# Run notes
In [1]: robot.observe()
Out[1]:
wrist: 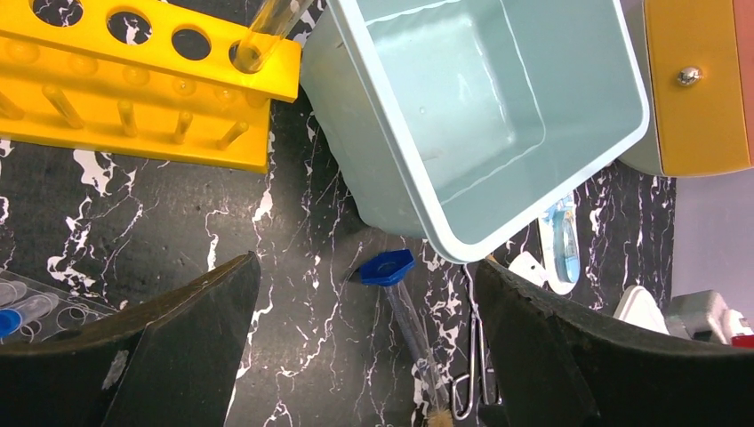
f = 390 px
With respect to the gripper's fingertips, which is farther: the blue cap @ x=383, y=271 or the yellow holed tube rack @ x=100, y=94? the yellow holed tube rack
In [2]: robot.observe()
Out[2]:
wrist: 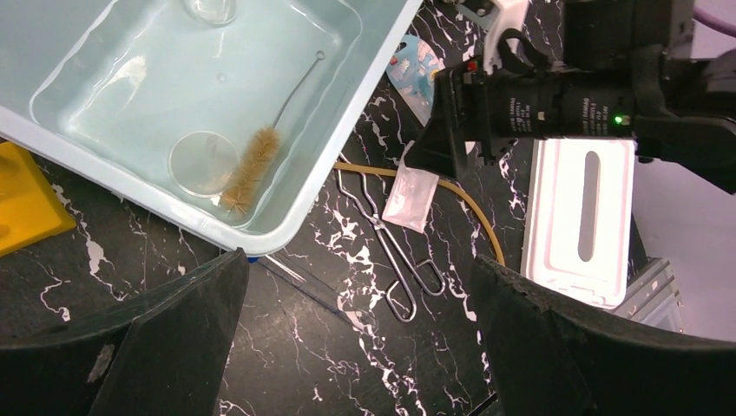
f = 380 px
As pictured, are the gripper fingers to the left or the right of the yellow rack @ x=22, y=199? right
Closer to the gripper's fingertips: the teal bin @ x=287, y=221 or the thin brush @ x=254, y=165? the teal bin
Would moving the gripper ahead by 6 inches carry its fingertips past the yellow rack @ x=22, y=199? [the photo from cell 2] yes
